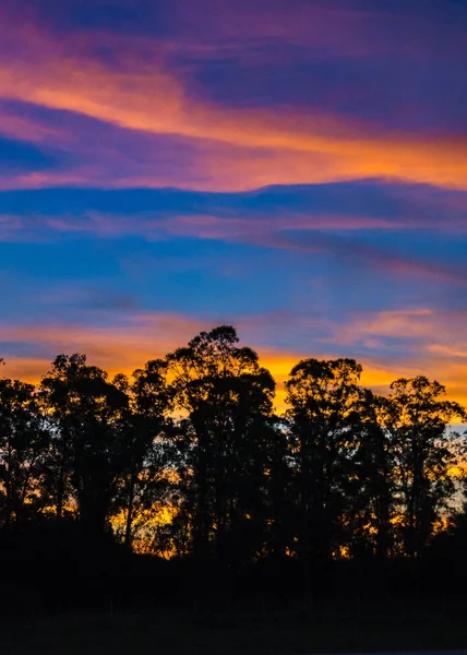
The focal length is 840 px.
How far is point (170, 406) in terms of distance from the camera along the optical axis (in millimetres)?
52281

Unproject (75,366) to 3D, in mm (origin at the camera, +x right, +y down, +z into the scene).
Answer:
(-9948, 2444, 52688)

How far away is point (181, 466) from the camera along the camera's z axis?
50531mm

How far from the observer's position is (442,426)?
52.9 meters

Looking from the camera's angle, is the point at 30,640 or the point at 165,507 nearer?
the point at 30,640

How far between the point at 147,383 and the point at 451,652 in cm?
3259

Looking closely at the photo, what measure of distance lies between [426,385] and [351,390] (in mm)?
5703

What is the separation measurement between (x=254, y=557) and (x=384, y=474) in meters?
9.71

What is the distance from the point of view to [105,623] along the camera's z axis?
38.2 meters

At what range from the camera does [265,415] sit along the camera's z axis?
165ft

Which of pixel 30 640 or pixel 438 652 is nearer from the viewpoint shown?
pixel 438 652

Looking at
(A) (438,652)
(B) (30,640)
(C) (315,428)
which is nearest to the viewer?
(A) (438,652)

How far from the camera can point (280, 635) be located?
113ft

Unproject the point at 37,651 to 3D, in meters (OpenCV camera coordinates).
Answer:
(-6.85, 11.32, 29.22)

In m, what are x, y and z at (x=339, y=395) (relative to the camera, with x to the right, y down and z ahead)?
(6.47, 4.14, 50.75)

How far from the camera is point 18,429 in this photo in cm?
5131

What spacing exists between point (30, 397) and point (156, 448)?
8697 mm

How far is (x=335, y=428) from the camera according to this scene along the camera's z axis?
165ft

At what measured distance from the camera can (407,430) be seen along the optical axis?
176 feet

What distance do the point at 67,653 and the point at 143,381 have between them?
2470cm

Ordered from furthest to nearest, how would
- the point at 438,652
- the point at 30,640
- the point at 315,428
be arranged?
the point at 315,428, the point at 30,640, the point at 438,652

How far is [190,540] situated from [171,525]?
196cm
